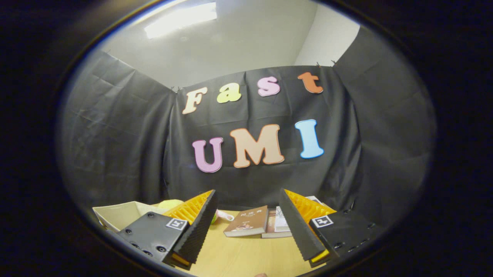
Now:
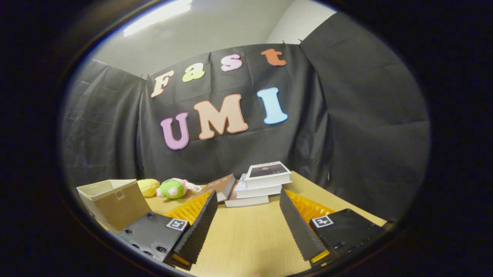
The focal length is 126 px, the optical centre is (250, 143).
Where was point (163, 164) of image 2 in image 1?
[191, 184]
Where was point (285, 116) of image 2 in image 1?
[321, 151]
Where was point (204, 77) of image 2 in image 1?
[240, 100]
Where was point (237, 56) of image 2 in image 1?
[274, 79]
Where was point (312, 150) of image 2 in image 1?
[342, 183]
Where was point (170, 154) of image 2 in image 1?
[201, 175]
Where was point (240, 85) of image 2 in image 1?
[278, 114]
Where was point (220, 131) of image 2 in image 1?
[256, 162]
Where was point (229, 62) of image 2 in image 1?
[266, 86]
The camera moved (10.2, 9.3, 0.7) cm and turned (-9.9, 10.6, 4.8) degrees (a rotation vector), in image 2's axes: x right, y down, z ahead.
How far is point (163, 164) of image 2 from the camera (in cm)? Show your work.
Same point in image 1: (191, 184)
Lens distortion: too large to triangulate
Estimated depth ~ 92.0 cm
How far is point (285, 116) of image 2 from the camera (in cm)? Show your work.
Same point in image 1: (321, 151)
Lens distortion: too large to triangulate
Estimated depth ~ 88.1 cm
